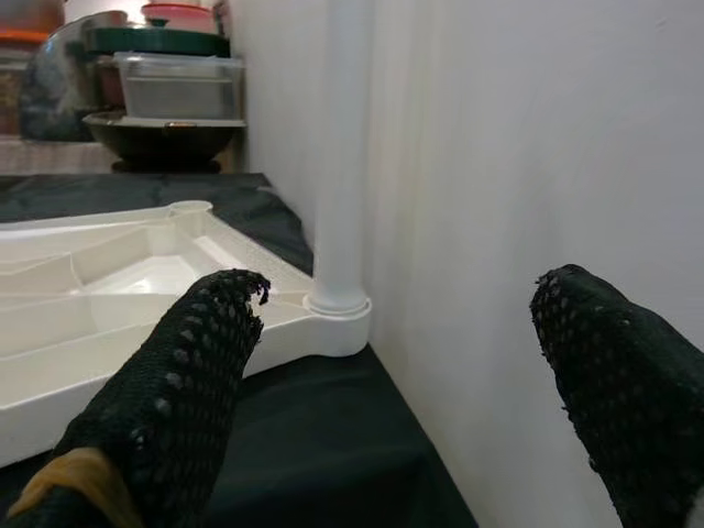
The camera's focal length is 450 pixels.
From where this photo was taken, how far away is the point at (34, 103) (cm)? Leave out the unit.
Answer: 118.1
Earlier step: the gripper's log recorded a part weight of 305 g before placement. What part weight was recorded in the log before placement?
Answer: The recorded part weight was 305 g.
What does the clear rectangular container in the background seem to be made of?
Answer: Clear plastic
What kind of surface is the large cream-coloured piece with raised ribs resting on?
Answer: It is resting on a surface with a dark, black covering.
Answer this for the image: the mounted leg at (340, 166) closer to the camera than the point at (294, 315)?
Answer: yes
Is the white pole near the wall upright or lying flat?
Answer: Upright
